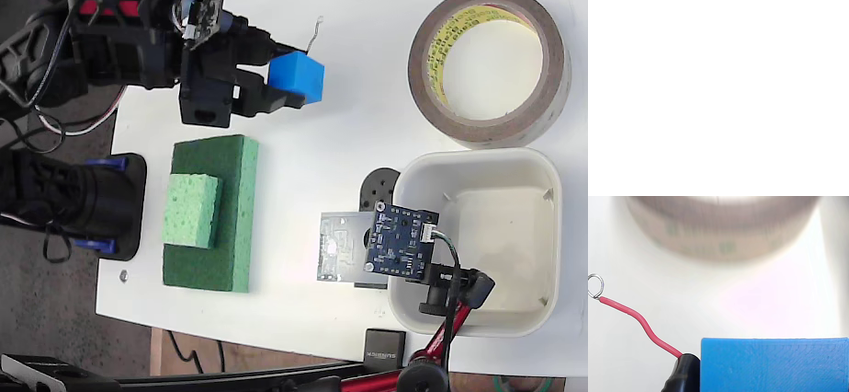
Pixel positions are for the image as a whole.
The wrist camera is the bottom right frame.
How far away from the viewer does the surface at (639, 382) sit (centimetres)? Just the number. 23.5
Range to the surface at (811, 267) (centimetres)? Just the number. 27.6
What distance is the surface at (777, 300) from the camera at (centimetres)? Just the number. 26.4
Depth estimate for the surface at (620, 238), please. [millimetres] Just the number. 271
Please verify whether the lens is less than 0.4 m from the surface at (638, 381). yes
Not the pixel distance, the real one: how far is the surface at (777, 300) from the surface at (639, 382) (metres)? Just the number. 0.135
